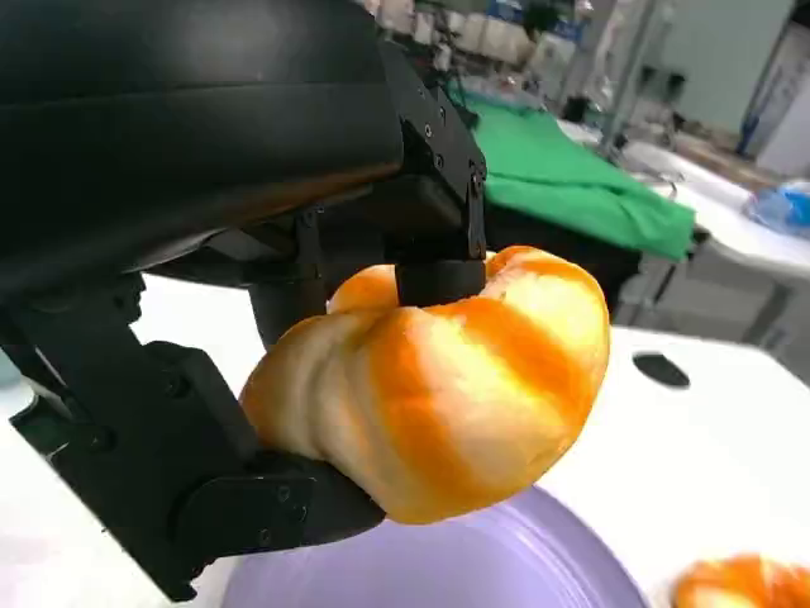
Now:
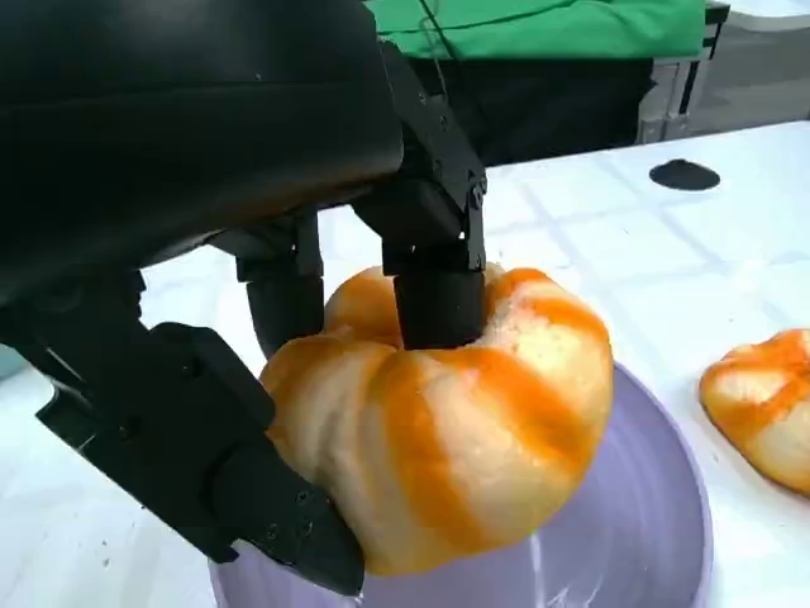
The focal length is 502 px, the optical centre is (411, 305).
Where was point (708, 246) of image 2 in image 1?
[678, 445]
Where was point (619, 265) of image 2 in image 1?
[604, 443]
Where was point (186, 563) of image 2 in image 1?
out of view
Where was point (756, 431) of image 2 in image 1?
out of view
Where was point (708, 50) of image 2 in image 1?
[686, 260]
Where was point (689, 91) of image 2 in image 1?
[664, 288]
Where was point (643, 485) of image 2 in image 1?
out of view
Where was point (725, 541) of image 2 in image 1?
out of view
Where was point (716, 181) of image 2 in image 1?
[687, 383]
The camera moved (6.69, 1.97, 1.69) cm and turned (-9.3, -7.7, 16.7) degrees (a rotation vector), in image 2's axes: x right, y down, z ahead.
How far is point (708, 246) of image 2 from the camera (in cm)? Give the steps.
In image 1: (678, 445)
Lens distortion: small
Corrected for the turn = (678, 445) rotated by (9.3, 7.7, -16.7) degrees = (785, 272)
Disparity in x = 785 - 708 = 77 px
Pixels from centre = 785 - 411 = 374 px
Depth = (focal length × move right - pixels from centre × move ahead) / disparity = (502 × 6.69 - 374 × 1.69) / 77 = (3358.38 - 632.06) / 77 = 2726.32 / 77 = 35.4 cm
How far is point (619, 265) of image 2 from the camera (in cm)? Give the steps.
In image 1: (604, 443)
Lens distortion: small
Corrected for the turn = (604, 443) rotated by (9.3, 7.7, -16.7) degrees = (702, 292)
Disparity in x = 702 - 619 = 83 px
Pixels from centre = 702 - 411 = 291 px
Depth = (focal length × move right - pixels from centre × move ahead) / disparity = (502 × 6.69 - 291 × 1.69) / 83 = (3358.38 - 491.79) / 83 = 2866.59 / 83 = 34.5 cm
